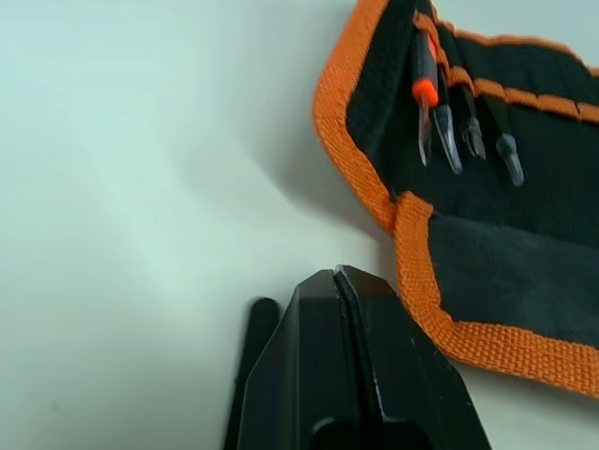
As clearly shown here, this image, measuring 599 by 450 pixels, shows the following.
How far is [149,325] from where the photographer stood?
0.317 feet

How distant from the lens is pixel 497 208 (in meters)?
0.135

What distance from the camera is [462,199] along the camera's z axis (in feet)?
0.439

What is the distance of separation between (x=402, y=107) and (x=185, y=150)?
7.0cm

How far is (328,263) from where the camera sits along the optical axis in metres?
0.117

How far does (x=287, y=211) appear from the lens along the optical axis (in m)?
0.128

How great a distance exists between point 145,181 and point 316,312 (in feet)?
0.252

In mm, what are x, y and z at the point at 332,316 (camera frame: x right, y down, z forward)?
(5, 15, 72)

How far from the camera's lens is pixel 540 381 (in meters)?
0.093

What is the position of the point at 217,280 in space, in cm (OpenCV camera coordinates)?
(-2.0, 1.4, 10.7)

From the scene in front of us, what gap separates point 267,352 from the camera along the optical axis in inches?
2.61

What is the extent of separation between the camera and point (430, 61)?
15.4 cm

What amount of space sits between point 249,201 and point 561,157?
115 millimetres

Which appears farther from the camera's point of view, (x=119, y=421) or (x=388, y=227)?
(x=388, y=227)

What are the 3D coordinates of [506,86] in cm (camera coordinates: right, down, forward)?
(8.5, -5.7, 18.0)

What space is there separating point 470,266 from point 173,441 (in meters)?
0.079

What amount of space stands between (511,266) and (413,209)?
0.029 meters

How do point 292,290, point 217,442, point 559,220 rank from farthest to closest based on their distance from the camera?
1. point 559,220
2. point 292,290
3. point 217,442

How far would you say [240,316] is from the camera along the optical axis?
10.2cm

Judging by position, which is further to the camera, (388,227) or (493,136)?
(493,136)

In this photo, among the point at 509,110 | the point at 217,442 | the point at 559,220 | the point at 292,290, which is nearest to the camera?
the point at 217,442

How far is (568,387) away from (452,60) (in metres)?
0.135

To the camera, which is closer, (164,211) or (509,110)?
(164,211)
